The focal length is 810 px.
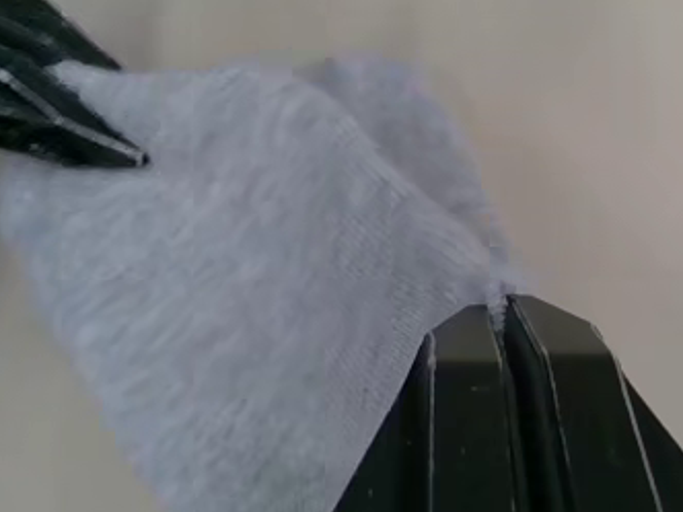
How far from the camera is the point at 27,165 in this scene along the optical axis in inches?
7.29

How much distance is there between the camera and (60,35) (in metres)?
0.18

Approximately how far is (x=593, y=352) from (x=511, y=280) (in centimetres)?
2.9

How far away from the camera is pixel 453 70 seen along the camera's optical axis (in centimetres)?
21.8

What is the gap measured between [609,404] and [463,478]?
0.01 metres

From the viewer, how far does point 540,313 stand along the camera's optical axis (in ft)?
0.28

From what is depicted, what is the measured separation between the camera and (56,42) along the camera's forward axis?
0.18 metres

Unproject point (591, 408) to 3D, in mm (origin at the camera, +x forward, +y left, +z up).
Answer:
(67, -21, -13)

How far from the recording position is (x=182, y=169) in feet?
0.55

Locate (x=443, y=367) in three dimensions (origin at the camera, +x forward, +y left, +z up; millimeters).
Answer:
(74, -9, -10)

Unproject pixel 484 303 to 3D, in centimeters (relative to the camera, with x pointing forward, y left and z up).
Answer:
(9.9, -1.8, -0.6)

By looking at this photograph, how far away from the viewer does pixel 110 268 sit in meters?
0.17

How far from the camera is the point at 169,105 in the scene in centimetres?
16.8

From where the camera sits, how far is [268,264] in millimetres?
148

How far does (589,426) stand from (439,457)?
0.01 meters
